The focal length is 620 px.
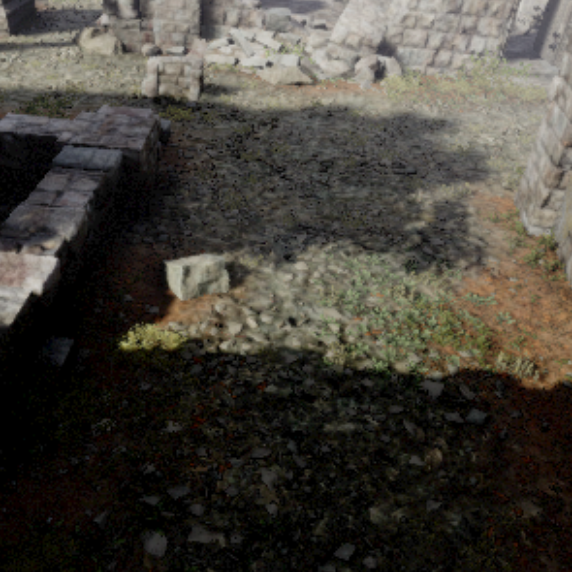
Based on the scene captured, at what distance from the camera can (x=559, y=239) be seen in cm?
980

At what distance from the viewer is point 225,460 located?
19.2 ft

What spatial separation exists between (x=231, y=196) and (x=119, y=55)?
9.55 metres

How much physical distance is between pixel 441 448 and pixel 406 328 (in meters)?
1.97

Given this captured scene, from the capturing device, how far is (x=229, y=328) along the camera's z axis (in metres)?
7.58

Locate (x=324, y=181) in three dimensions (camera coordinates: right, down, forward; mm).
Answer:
(682, -1899, 11420)

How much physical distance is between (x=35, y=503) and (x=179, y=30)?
51.2 ft

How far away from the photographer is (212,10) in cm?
1776

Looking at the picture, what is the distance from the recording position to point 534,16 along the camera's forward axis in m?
21.3

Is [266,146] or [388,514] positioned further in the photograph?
[266,146]

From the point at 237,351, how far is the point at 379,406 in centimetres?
173

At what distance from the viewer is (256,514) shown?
5405 mm

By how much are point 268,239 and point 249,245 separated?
0.36 m

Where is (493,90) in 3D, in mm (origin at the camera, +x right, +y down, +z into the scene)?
(5619, -5336, 17514)

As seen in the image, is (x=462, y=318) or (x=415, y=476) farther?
(x=462, y=318)

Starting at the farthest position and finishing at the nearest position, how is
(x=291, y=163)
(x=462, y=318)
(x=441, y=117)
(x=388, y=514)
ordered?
(x=441, y=117) → (x=291, y=163) → (x=462, y=318) → (x=388, y=514)

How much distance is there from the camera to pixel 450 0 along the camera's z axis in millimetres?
17121

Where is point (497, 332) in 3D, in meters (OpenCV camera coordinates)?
(2.64, 0.59, 8.01)

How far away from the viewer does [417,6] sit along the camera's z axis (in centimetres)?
1725

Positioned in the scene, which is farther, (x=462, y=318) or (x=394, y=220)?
(x=394, y=220)

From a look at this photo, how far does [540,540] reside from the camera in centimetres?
546

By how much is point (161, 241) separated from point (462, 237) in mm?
4706

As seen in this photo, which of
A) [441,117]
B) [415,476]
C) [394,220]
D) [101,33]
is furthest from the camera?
[101,33]
